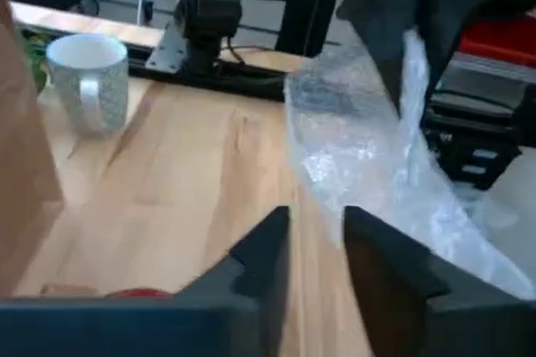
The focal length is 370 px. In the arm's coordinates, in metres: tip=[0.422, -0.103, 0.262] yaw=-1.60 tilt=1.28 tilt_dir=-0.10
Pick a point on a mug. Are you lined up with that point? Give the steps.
Mug: pixel (87, 56)
Spot straight below the gripper: below the image
Offset right in the image ≈ -0.218 m
Offset up in the image ≈ 0.337 m
Image right, in the arm's axes = (cos(yaw), sin(yaw)) = (cos(-1.60), sin(-1.60)) = (-0.029, -1.000)
Image up, in the arm's axes = (-sin(yaw), cos(yaw)) = (1.000, -0.029)
Move = offset right · image right + offset up · image up = -0.218 · (-0.029, -1.000) + 0.337 · (1.000, -0.029) = (0.343, 0.208) m
New position = tip + move = (0.422, -0.103) + (0.343, 0.208) = (0.765, 0.105) m
Distance to move = √(0.343² + 0.208²) = 0.401 m
Lined up (within 0.02 m)? 0.401 ≥ 0.02, so no
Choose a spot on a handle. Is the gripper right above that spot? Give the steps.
Handle: pixel (90, 88)
Spot straight below the gripper: below the image
Offset right in the image ≈ -0.194 m
Offset up in the image ≈ 0.287 m
Image right, in the arm's axes = (cos(yaw), sin(yaw)) = (cos(-1.60), sin(-1.60)) = (-0.029, -1.000)
Image up, in the arm's axes = (-sin(yaw), cos(yaw)) = (1.000, -0.029)
Move = offset right · image right + offset up · image up = -0.194 · (-0.029, -1.000) + 0.287 · (1.000, -0.029) = (0.293, 0.186) m
New position = tip + move = (0.422, -0.103) + (0.293, 0.186) = (0.715, 0.083) m
Distance to move = √(0.293² + 0.186²) = 0.347 m
Lined up (within 0.02 m)? 0.347 ≥ 0.02, so no
